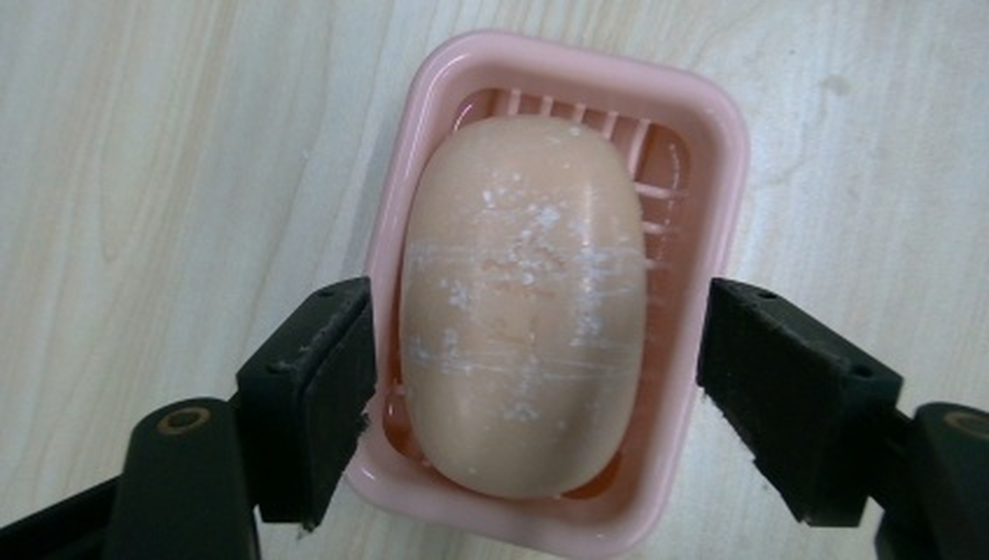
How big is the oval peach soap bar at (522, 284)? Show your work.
Actual span ~ 8.9 cm
Opposite edges: (522, 117), (522, 495)
Span in pixels = 495 - 117 = 378 px
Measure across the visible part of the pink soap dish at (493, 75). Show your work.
Actual span ~ 12.2 cm
Opposite edges: (484, 532), (593, 52)
Span in pixels = sqrt((593 - 484)**2 + (532 - 52)**2) = 492 px
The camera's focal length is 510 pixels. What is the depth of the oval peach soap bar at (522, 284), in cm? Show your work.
Distance from the camera = focal length * actual span / span in pixels = 510 * 8.9 / 378 = 12.0 cm
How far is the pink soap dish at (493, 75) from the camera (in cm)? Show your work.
Distance from the camera = focal length * actual span / span in pixels = 510 * 12.2 / 492 = 12.6 cm
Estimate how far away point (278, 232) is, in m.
0.16
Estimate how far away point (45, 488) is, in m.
0.16
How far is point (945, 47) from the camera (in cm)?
15.2
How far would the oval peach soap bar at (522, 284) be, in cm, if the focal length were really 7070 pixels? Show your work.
Distance from the camera = focal length * actual span / span in pixels = 7070 * 8.9 / 378 = 166.5 cm
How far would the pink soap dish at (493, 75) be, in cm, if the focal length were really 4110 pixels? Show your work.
Distance from the camera = focal length * actual span / span in pixels = 4110 * 12.2 / 492 = 101.9 cm
